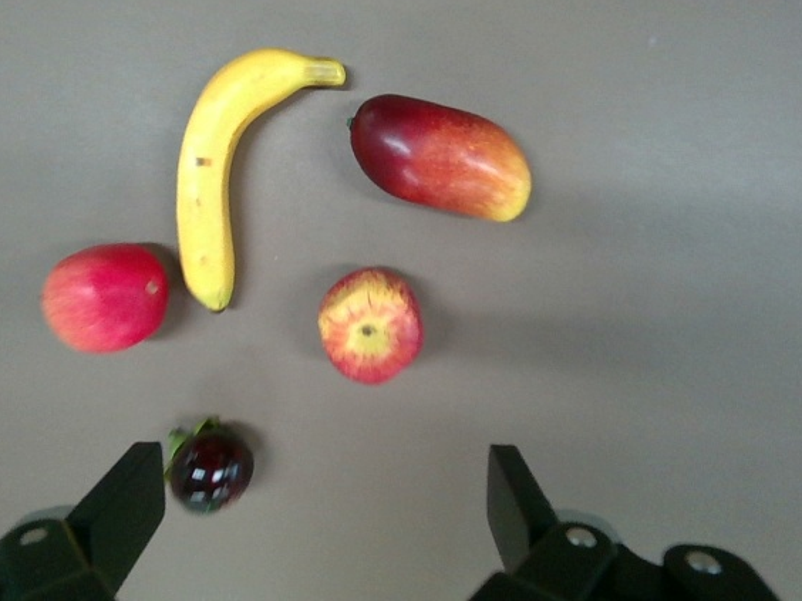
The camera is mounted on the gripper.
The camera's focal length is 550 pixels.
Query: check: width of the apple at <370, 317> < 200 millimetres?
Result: Yep
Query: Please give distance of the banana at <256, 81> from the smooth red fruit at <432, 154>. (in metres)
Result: Roughly 0.124 metres in a straight line.
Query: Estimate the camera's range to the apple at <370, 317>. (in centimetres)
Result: That's 34.2 centimetres.
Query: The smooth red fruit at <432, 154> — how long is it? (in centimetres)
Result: About 11.7 centimetres, I think.
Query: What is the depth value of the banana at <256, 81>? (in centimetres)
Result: Estimated at 35.2 centimetres.
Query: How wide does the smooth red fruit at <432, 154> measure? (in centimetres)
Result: My estimate is 6.0 centimetres.
